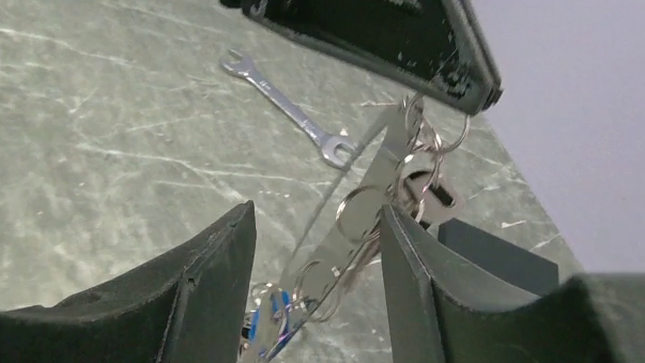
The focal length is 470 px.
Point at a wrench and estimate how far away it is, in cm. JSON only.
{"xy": [329, 142], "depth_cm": 59.7}
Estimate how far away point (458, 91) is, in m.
0.151
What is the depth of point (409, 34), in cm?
15.2
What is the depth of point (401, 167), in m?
0.169
